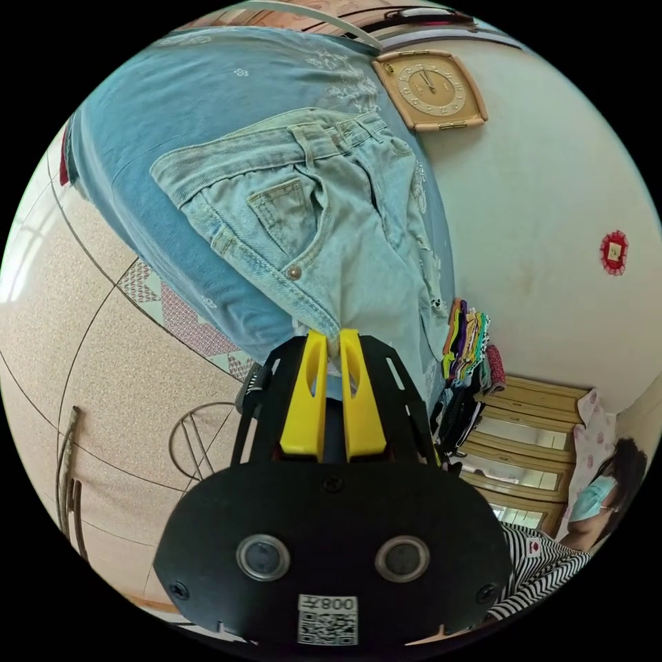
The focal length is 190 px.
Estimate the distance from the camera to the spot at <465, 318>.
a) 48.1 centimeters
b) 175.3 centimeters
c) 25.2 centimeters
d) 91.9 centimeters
d) 91.9 centimeters
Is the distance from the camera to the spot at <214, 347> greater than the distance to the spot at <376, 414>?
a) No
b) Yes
b) Yes
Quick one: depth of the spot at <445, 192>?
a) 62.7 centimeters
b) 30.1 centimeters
a) 62.7 centimeters
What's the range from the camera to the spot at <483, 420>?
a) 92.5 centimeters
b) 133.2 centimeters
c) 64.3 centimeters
b) 133.2 centimeters
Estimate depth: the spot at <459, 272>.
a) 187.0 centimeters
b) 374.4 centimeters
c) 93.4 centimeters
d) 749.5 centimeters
c) 93.4 centimeters
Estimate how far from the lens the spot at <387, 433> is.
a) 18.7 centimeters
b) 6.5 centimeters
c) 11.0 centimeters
b) 6.5 centimeters
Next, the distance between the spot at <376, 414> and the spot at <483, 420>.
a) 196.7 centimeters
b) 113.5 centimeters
a) 196.7 centimeters
